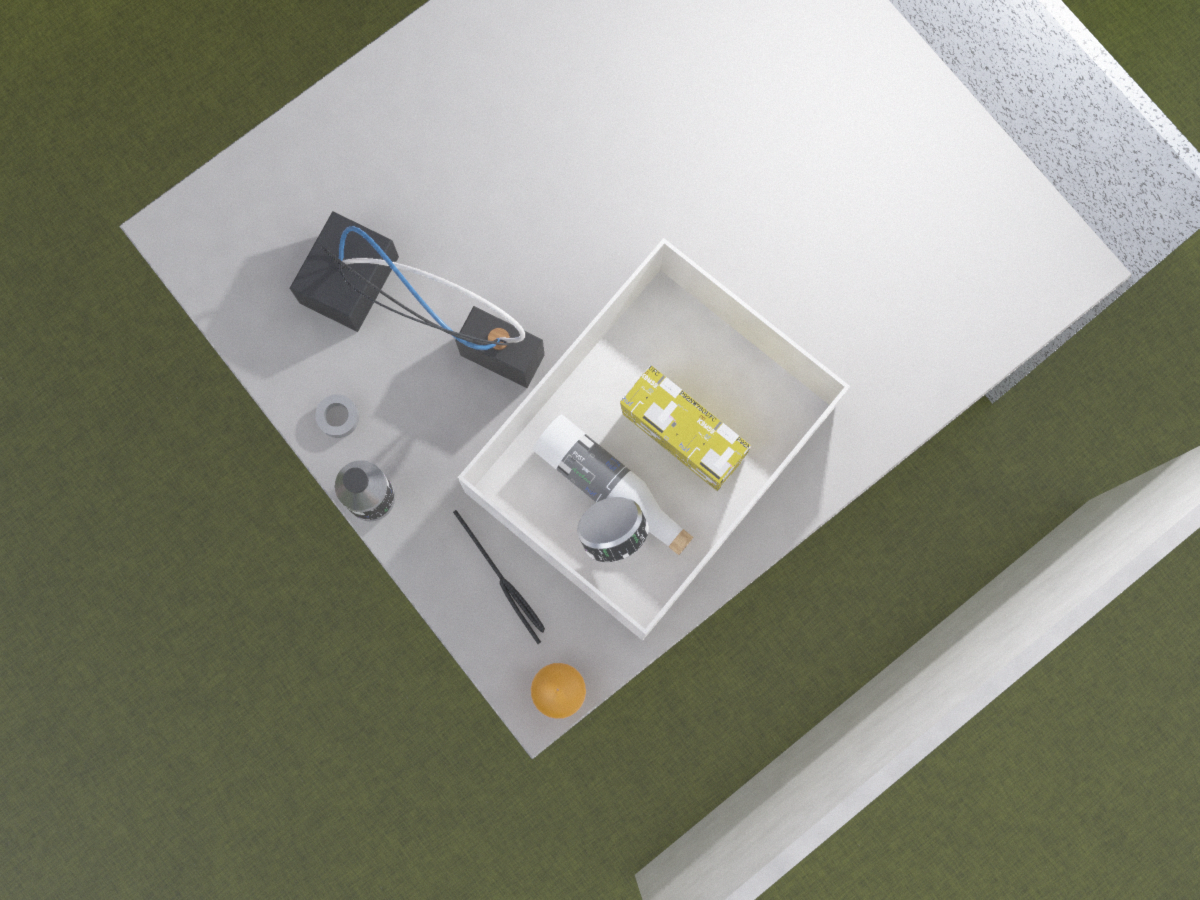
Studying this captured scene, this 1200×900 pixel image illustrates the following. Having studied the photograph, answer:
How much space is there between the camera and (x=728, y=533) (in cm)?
194.4

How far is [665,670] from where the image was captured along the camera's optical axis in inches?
110.62

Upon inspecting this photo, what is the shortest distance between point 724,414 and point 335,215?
569 mm

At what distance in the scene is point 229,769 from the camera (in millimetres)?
2775

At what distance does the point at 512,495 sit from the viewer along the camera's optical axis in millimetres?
2070

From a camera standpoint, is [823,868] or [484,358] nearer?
[484,358]

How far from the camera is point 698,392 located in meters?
2.096

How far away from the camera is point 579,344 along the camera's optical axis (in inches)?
78.81

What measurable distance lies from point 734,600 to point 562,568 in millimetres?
907

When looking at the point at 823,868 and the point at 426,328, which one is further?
the point at 823,868

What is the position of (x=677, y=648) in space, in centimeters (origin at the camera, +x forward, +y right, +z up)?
(281.7, 13.7, -35.2)

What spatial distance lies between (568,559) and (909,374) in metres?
0.513

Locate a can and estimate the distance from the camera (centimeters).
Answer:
[612,529], 195.2 centimeters

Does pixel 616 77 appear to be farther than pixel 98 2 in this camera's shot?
No

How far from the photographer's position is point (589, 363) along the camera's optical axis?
6.897ft

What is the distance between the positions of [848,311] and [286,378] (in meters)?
0.751

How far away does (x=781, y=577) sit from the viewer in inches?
111.84

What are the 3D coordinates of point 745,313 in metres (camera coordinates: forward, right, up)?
(2.017, 0.185, 0.173)
